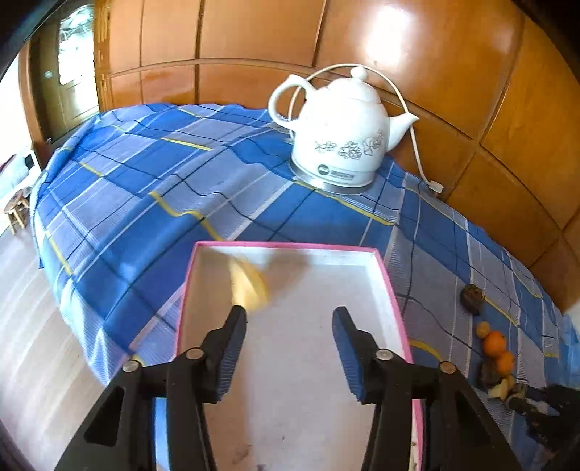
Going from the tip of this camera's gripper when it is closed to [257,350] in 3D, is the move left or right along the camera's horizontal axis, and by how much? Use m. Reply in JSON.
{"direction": "left", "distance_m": 0.026}

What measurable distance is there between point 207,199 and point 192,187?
5.1 centimetres

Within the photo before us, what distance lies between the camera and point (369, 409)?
0.152 m

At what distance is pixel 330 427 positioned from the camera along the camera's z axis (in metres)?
0.141

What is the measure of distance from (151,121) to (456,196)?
808 mm

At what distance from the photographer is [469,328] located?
222mm

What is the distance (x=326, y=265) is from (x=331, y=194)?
0.449 ft

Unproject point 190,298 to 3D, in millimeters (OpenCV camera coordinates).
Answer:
(-85, 40, 178)

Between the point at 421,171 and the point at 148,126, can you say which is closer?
the point at 421,171

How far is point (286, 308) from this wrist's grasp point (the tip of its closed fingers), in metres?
0.077

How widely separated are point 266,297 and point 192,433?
0.561 ft

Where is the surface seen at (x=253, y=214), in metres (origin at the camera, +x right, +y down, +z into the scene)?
(-0.045, -0.049, 0.280)

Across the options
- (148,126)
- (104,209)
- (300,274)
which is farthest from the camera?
(148,126)

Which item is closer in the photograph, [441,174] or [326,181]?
[326,181]

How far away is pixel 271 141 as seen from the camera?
15.55 inches

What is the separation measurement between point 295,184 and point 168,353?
28.3cm

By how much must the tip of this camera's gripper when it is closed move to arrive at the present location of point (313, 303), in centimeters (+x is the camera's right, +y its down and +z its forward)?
(2.5, 1.4, 8.3)

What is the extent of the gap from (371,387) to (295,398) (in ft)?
0.399

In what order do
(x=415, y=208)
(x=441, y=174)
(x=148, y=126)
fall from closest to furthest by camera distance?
(x=415, y=208) → (x=441, y=174) → (x=148, y=126)

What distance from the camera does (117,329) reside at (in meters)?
0.146

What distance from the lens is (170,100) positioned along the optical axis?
0.591 meters

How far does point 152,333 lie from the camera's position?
6.62 inches

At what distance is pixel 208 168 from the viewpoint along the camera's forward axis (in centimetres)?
31.2

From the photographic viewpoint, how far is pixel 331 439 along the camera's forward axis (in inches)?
5.27

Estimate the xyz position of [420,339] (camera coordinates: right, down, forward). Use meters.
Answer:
(0.135, 0.089, 0.187)

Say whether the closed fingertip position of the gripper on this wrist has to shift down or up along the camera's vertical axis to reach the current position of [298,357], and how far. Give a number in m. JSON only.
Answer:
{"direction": "down", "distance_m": 0.056}

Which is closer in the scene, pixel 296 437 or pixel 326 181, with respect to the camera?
pixel 296 437
